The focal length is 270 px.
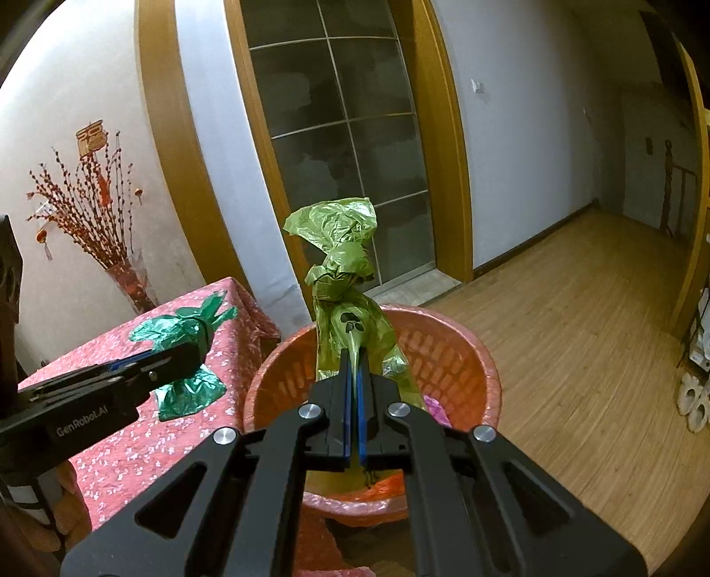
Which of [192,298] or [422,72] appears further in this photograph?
[422,72]

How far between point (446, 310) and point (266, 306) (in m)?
0.976

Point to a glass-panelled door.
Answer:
(341,133)

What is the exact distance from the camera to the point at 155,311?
527 millimetres

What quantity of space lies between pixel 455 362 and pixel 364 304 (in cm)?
24.5

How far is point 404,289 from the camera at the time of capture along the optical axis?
5.792 ft

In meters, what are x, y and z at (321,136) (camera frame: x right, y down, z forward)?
(-0.162, -0.768, 1.222)

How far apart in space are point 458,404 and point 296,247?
2.983 feet

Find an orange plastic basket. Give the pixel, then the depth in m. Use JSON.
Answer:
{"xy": [483, 368], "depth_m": 0.256}

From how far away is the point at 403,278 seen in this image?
1.810 metres

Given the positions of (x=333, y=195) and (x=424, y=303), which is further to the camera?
(x=424, y=303)

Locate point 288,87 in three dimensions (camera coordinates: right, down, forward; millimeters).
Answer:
(-315, -976, 1038)

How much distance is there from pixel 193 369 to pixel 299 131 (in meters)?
1.324

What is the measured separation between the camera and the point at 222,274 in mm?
1001

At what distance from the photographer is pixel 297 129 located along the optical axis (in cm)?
115.7

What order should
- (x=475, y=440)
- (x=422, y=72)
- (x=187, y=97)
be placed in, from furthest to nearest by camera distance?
1. (x=422, y=72)
2. (x=187, y=97)
3. (x=475, y=440)

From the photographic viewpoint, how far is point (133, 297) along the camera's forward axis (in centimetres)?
59.0

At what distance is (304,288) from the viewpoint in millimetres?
1183

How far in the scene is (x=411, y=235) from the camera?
1699 mm
